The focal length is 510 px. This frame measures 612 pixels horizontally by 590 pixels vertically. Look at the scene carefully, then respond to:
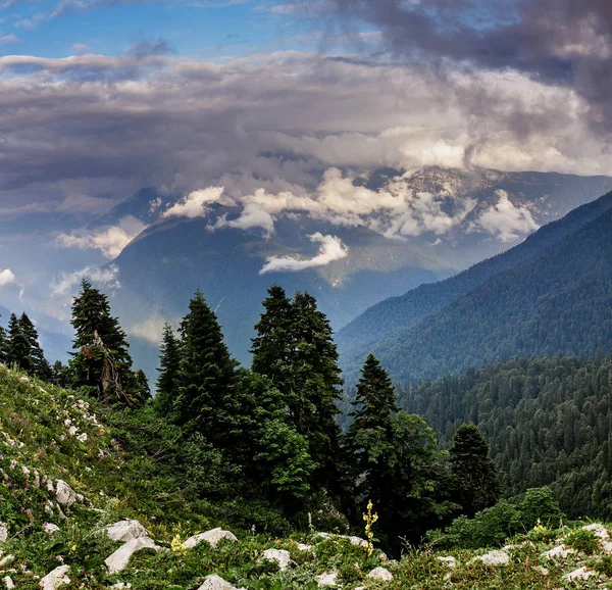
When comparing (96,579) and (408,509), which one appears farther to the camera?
(408,509)

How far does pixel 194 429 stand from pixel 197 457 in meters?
4.04

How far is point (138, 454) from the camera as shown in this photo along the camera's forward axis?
23.6 m

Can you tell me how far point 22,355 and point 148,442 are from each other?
38837mm

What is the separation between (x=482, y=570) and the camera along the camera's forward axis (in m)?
10.7

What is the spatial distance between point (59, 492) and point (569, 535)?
13.8 metres

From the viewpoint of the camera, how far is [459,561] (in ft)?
37.5

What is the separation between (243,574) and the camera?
439 inches

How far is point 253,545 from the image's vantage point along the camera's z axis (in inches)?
512

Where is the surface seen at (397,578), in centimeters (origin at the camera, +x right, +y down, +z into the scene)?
(196, 609, 1096)

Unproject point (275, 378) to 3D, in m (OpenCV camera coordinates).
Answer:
(-2.14, 5.92, 36.25)

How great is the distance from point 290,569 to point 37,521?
676 cm

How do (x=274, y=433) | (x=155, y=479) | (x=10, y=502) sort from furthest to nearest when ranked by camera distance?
(x=274, y=433) > (x=155, y=479) > (x=10, y=502)

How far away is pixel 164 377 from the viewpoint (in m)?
39.2

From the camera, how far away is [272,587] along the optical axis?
30.8 ft

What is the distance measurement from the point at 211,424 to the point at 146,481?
8205mm

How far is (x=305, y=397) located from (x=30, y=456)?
68.0 ft

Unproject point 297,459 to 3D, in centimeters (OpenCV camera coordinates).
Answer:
(-49, 934, 2888)

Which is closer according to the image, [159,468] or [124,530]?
[124,530]

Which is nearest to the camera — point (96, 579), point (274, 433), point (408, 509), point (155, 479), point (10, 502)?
point (96, 579)

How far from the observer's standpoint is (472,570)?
35.3ft

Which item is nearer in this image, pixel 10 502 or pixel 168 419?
pixel 10 502

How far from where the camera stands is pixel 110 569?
11.2 m
